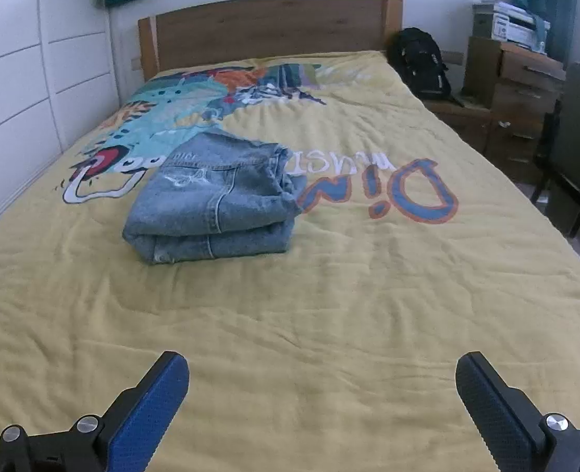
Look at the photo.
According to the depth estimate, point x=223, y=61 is 168.0 centimetres from the camera.
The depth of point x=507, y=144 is 150.2 centimetres.
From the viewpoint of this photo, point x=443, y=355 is 28.4 centimetres away.
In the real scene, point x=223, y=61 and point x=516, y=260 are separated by 183.4 centimetres, point to point.
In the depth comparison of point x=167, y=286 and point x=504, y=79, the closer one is point x=167, y=286.
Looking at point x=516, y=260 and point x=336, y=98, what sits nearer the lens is point x=516, y=260.
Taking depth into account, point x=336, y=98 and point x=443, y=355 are 106.8 centimetres apart.
